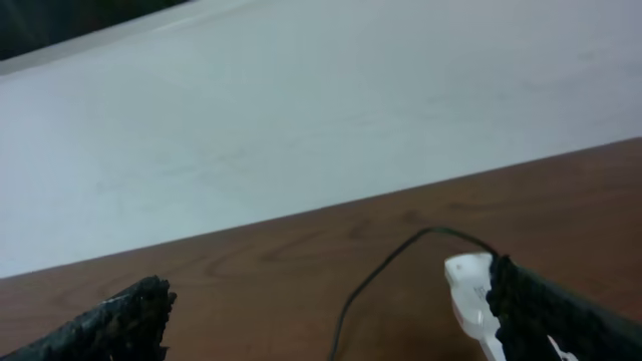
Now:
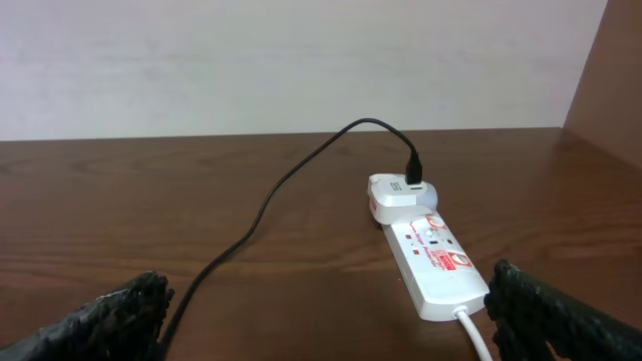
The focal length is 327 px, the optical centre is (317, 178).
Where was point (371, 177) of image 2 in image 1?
[448, 265]
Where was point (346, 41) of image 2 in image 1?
[390, 104]
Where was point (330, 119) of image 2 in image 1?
[388, 181]
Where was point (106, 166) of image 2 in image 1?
[185, 275]
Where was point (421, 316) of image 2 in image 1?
out of view
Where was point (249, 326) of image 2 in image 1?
out of view
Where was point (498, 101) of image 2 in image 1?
[580, 122]
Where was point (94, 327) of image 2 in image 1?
on the gripper
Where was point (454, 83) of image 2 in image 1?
[521, 116]
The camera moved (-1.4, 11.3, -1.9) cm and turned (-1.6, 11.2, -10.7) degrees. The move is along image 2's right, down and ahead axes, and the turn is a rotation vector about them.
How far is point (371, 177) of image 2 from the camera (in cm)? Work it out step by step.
Same point in image 1: (448, 265)
Lens distortion: small
Corrected for the turn = (448, 265) rotated by (1.6, -11.2, 10.7) degrees = (362, 267)
Shift in y = 267 − 177 = 90 px
Pixels from centre = 267 − 178 = 89 px
Depth = (focal length × move down − pixels from centre × move ahead) ÷ shift = (327 × 11.3 − 89 × (-1.9)) ÷ 90 = (3695.1 − (-169.1)) ÷ 90 = 3864.2 ÷ 90 = 42.9 cm
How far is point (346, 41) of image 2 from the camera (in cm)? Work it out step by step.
Same point in image 1: (390, 104)
Lens distortion: small
Corrected for the turn = (390, 104) rotated by (1.6, -11.2, 10.7) degrees = (338, 105)
Shift in y = 105 − 41 = 64 px
Pixels from centre = 105 − 178 = -73 px
Depth = (focal length × move down − pixels from centre × move ahead) ÷ shift = (327 × 11.3 − (-73) × (-1.9)) ÷ 64 = (3695.1 − 138.7) ÷ 64 = 3556.4 ÷ 64 = 55.6 cm
